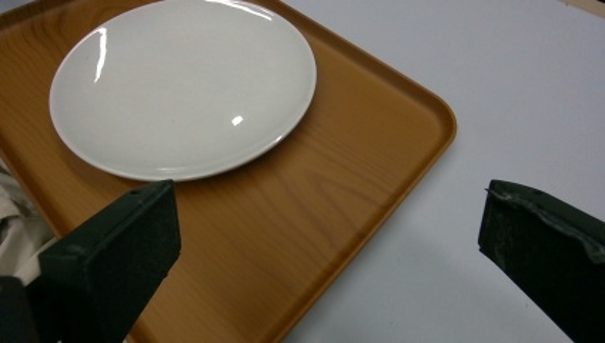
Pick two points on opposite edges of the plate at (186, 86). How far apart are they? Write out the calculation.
Real span ≈ 20.2 cm
Edge pixels: (50, 90), (314, 90)
Span in pixels = 314 - 50 = 264 px
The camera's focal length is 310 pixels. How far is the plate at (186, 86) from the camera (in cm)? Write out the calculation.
Distance = focal length × real span / span in pixels = 310 × 20.2 / 264 = 23.7 cm
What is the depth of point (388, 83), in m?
0.271
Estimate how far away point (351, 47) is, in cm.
28.4
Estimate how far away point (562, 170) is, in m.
0.234
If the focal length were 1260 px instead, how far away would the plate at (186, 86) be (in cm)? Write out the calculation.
Distance = focal length × real span / span in pixels = 1260 × 20.2 / 264 = 96.4 cm
